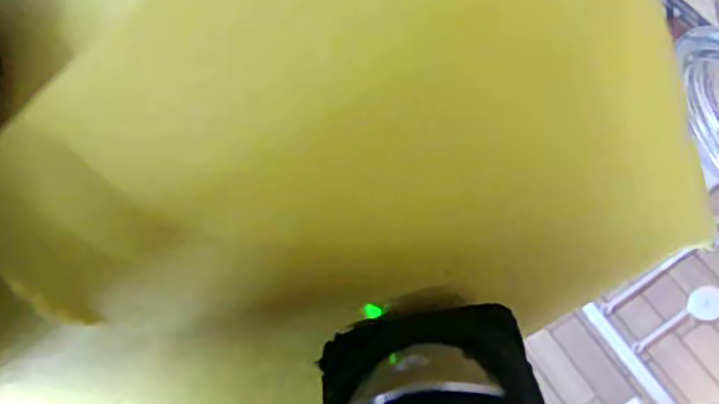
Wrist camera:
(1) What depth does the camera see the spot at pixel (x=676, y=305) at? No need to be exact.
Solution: 0.63 metres
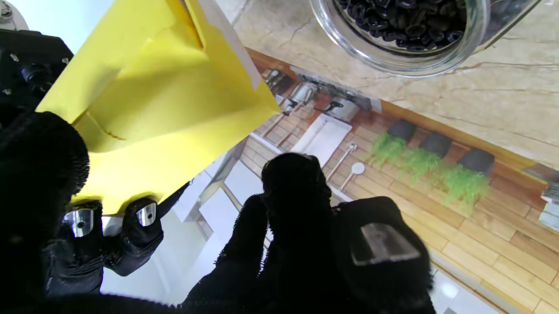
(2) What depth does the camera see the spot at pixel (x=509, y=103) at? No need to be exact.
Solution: 0.32 metres
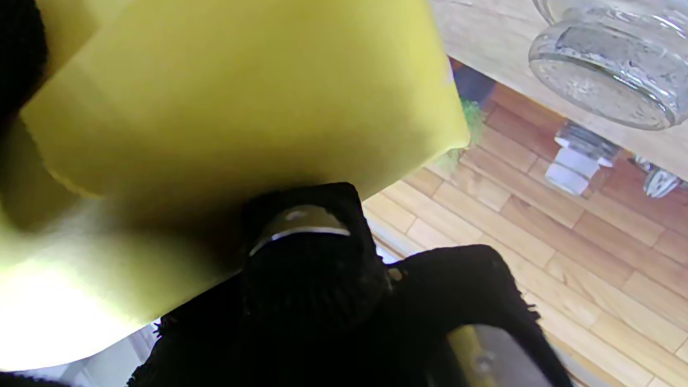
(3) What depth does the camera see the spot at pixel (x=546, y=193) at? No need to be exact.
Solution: 0.56 metres
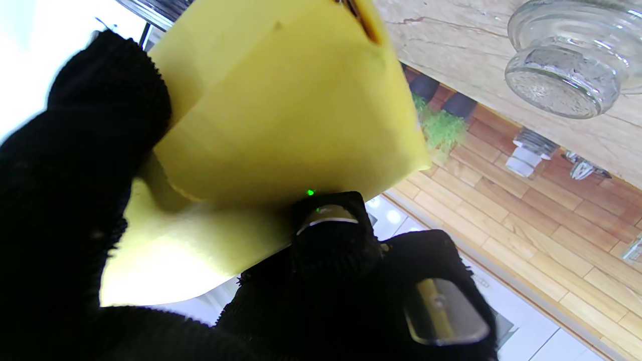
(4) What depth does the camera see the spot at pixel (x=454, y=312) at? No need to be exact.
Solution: 0.06 metres
